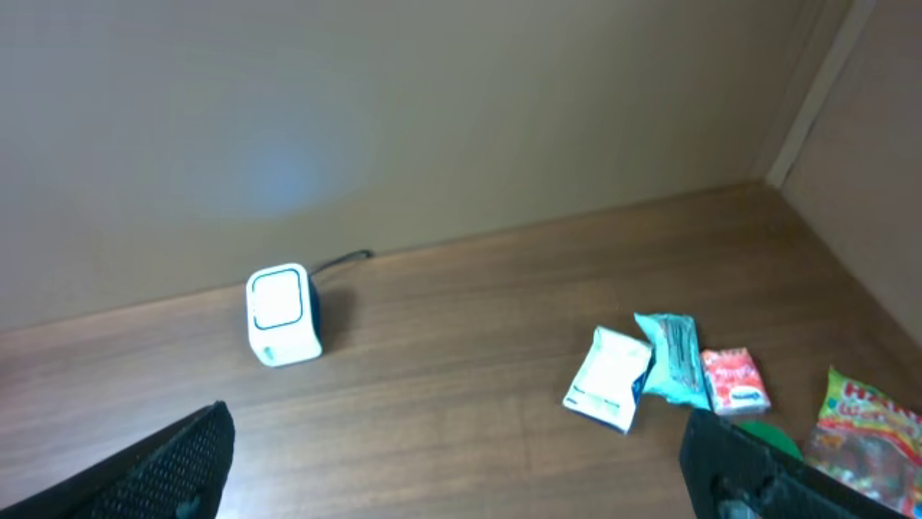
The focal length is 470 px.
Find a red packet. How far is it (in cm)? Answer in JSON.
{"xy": [732, 378], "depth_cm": 53.8}
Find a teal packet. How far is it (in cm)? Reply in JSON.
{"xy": [673, 358], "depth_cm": 55.6}
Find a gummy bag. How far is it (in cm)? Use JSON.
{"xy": [865, 431], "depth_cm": 49.0}
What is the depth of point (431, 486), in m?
0.543
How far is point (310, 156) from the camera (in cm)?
62.6
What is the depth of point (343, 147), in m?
0.623
